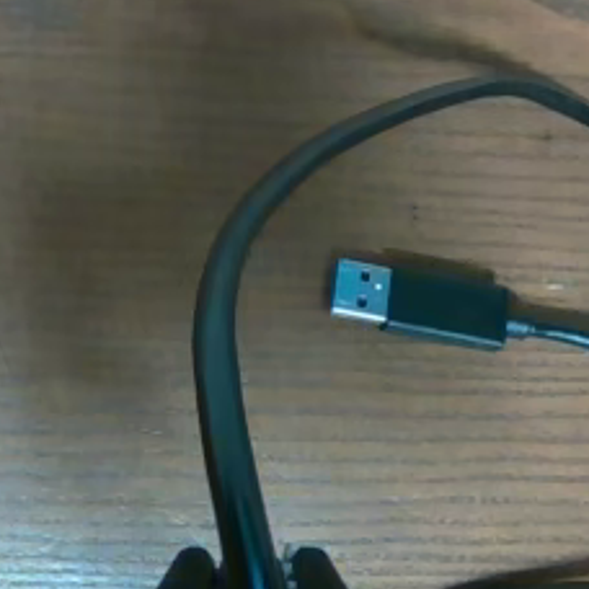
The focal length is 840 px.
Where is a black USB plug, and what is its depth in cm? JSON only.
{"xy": [445, 308], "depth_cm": 18.7}
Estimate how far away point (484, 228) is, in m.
0.194
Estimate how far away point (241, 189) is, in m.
0.184
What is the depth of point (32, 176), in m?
0.176
